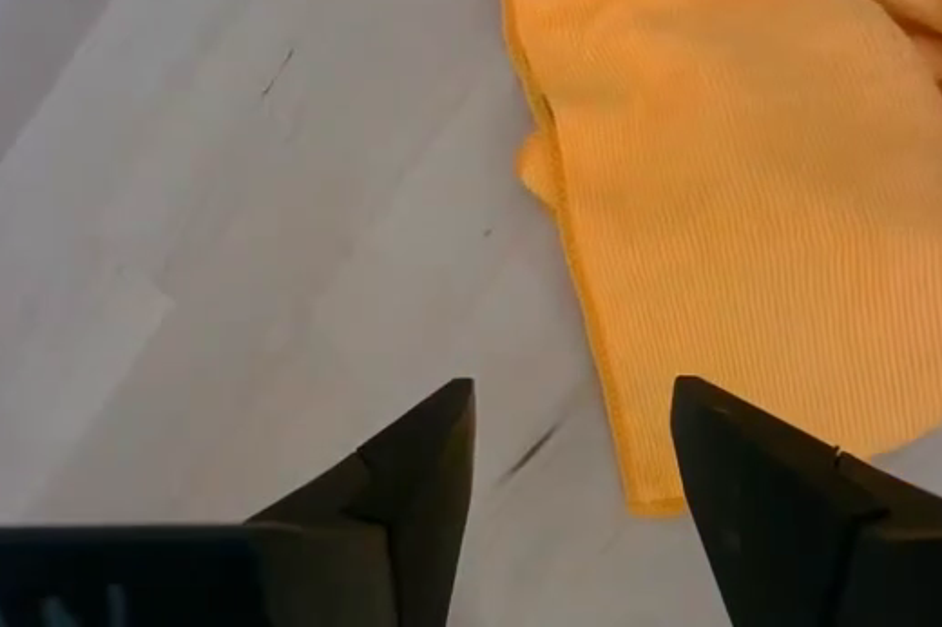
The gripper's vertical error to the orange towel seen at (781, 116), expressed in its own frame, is 5 cm up.
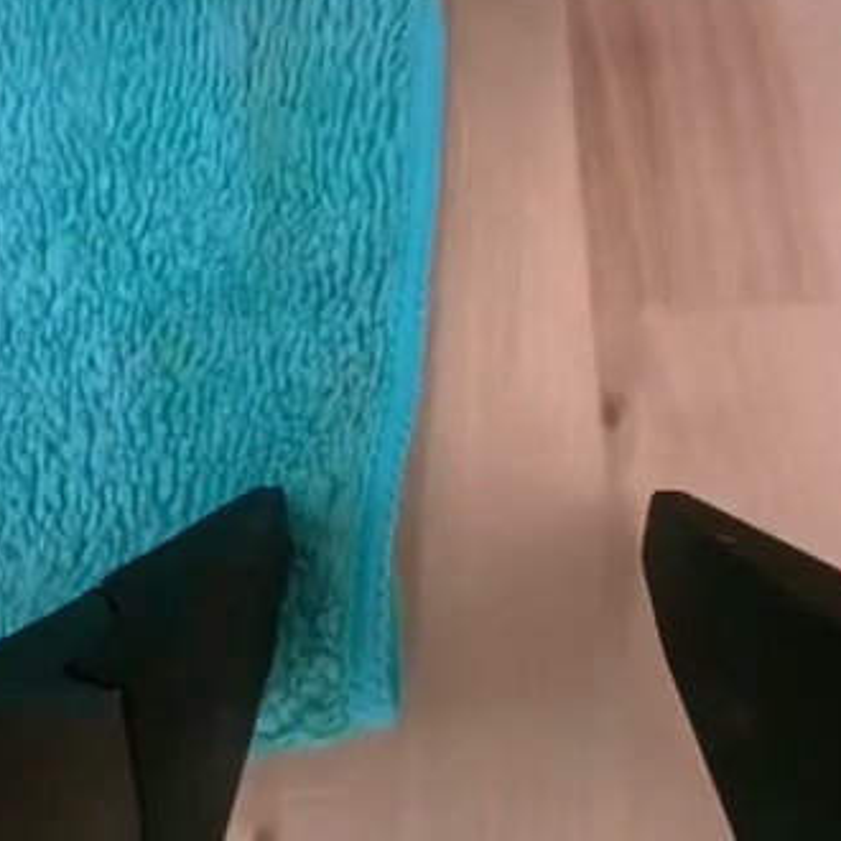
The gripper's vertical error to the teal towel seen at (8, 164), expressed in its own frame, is 5 cm up.
